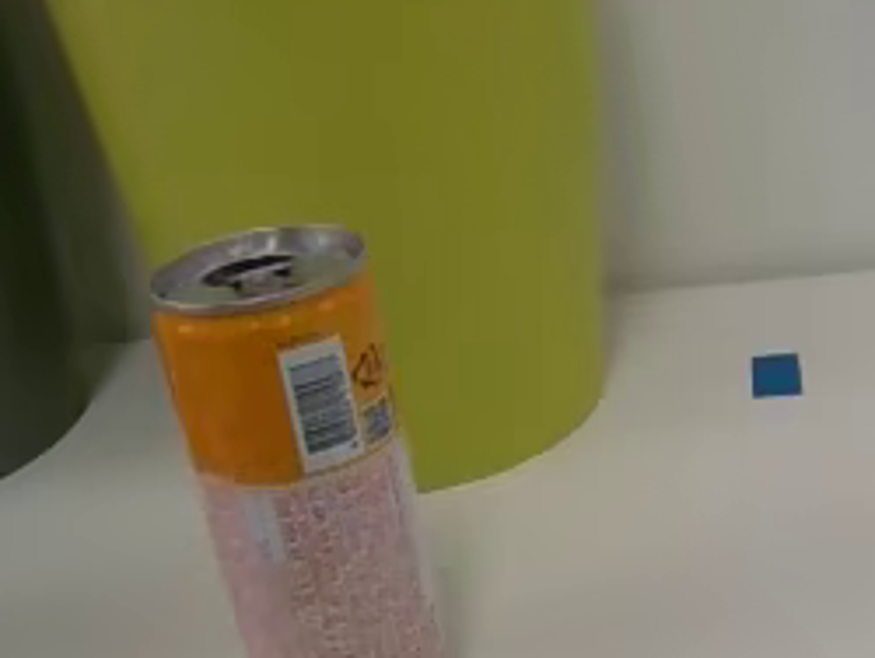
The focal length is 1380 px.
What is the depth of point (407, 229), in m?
0.443
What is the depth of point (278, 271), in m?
0.320
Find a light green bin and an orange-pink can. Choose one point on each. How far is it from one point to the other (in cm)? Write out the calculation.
Light green bin: pixel (348, 89), depth ≈ 41.5 cm
Orange-pink can: pixel (320, 498), depth ≈ 32.1 cm
Offset in the image plane ≈ 12.1 cm
Depth offset = 41.5 - 32.1 = 9.4 cm
Straight-line distance = √(offset in the image plane² + depth offset²) = √(12.1² + 9.4²) = 15.3 cm
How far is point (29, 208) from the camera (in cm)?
54.2
